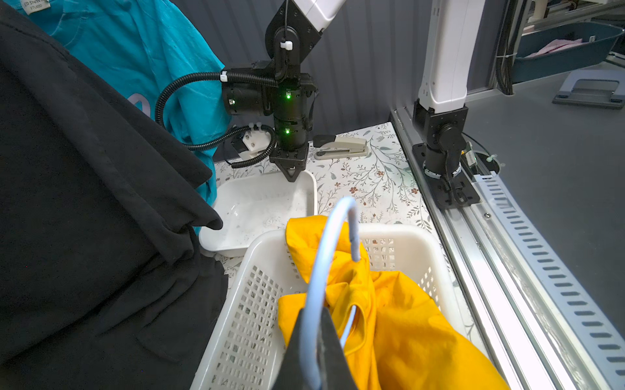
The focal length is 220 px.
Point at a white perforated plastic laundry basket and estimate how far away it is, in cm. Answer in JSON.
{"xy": [242, 359], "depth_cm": 26.8}
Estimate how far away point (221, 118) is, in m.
0.343
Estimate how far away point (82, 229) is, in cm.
25.3
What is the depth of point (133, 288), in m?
0.322
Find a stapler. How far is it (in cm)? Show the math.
Pixel: (337, 147)
Edge pixels: (317, 147), (366, 144)
Span in pixels = √((366 − 317)² + (147 − 144)²) = 49 px
Actual span ≈ 13.3 cm
Distance = focal length × actual span / span in pixels = 220 × 13.3 / 49 = 59.7 cm
